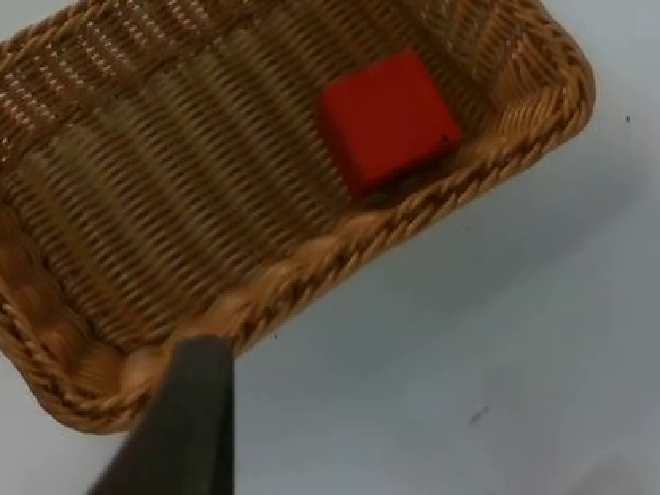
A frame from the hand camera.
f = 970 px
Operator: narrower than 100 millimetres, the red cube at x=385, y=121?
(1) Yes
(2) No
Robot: 1
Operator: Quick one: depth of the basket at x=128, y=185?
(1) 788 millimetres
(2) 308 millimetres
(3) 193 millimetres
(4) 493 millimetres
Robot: 4
